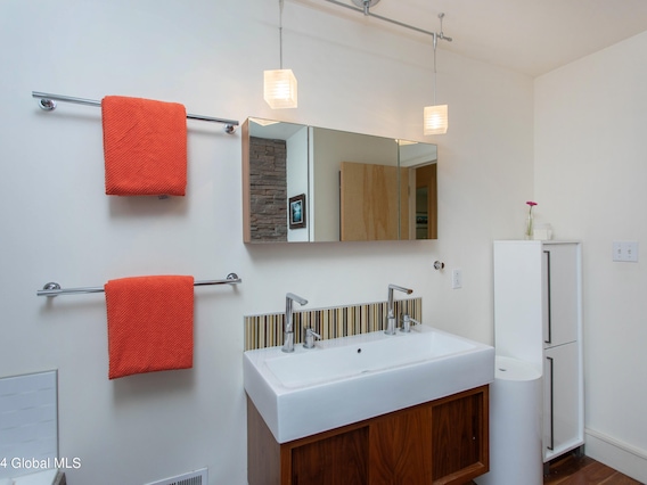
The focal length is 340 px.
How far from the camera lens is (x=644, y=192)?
5.99 feet

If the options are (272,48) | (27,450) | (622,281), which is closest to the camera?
(27,450)

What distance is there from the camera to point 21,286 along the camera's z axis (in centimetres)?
118

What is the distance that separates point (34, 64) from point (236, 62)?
0.70m

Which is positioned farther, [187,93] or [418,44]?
[418,44]

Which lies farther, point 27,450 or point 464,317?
point 464,317

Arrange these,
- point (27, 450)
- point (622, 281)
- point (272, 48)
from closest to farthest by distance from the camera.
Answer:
1. point (27, 450)
2. point (272, 48)
3. point (622, 281)

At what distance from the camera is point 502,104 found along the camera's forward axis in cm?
222

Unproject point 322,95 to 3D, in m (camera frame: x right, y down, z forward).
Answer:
(0.00, -0.72, 1.65)

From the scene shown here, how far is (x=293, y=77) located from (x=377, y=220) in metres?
0.76

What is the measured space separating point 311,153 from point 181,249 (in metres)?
0.70

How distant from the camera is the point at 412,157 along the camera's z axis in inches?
71.9

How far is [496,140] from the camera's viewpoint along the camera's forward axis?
2194mm

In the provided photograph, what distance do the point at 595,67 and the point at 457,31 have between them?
37.7 inches

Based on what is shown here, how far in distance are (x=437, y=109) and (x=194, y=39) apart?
3.87 ft

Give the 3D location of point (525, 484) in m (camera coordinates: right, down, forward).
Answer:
(0.97, 1.16, 1.61)

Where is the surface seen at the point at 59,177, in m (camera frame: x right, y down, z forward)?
(-0.93, -0.23, 1.22)

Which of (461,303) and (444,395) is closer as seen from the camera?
(444,395)

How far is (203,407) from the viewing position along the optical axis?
4.64ft

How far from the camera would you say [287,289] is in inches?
62.0

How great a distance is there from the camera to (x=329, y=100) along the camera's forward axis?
167 cm

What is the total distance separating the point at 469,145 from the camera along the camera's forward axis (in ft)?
6.87

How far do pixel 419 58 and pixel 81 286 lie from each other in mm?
1976
